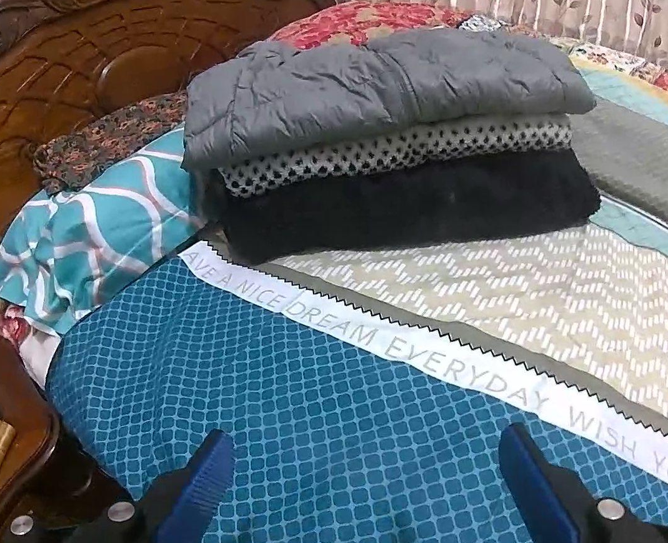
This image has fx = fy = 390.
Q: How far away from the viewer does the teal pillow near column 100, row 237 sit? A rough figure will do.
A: 0.37m.
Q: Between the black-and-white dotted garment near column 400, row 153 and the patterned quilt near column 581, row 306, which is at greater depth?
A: The black-and-white dotted garment.
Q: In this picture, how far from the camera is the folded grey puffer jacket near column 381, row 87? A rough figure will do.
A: 0.35m.
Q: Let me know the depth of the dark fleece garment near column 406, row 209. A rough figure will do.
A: 0.39m.
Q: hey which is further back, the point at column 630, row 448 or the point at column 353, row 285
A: The point at column 353, row 285.
